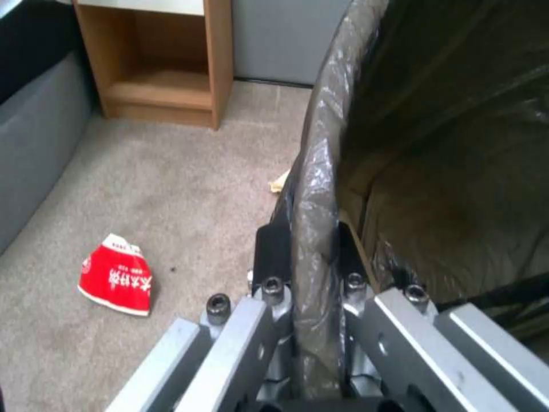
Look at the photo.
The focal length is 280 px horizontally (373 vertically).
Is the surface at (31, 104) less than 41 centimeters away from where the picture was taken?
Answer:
Nope.
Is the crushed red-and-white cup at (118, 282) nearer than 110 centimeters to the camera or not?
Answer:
Yep.
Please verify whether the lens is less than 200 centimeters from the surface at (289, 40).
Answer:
Yep.
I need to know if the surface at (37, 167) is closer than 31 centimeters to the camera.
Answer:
Nope.
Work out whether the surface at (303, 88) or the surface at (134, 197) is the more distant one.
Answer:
The surface at (303, 88).
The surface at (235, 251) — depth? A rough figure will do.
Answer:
66 centimeters.
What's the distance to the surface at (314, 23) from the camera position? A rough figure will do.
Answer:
105 centimeters.
